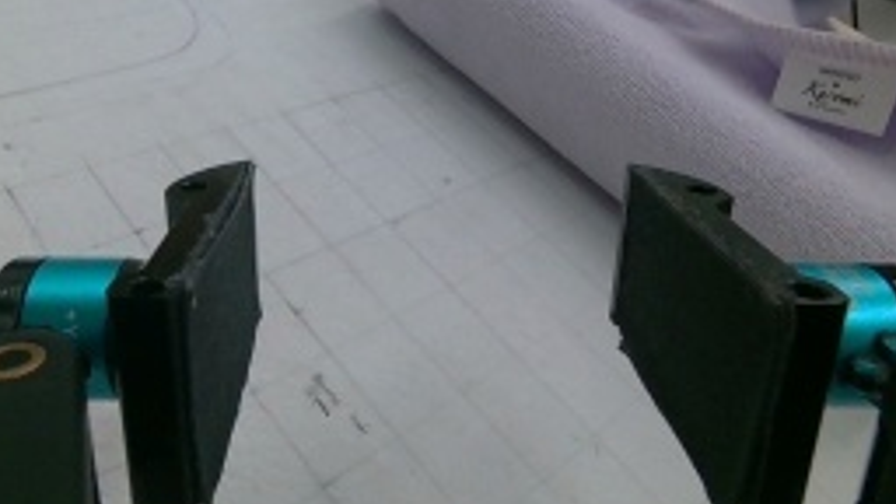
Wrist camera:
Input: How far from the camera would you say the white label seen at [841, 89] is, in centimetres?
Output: ~21cm
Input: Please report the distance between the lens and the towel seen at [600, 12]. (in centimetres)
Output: ~23cm
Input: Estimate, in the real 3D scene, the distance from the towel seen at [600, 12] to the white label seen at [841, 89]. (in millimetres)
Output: ~69mm
